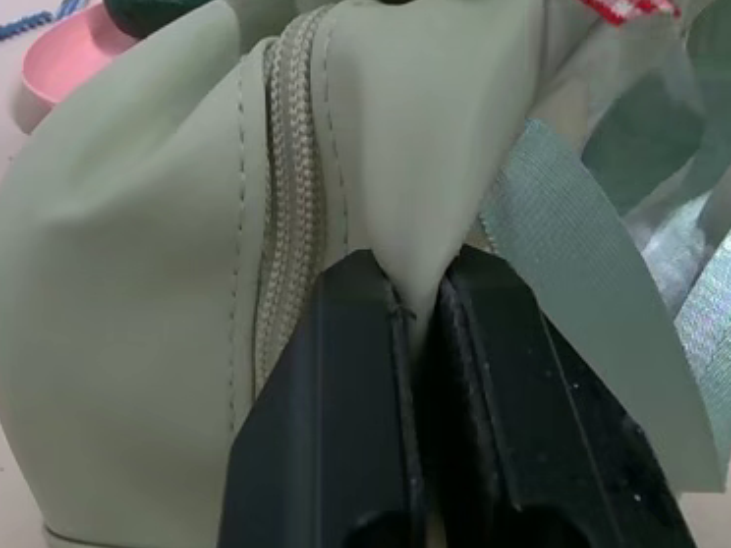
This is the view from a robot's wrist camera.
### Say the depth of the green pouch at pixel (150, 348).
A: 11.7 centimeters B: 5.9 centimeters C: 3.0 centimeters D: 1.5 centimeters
A

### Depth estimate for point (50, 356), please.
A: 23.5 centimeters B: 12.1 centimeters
B

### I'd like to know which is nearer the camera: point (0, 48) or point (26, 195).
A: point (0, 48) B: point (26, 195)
B

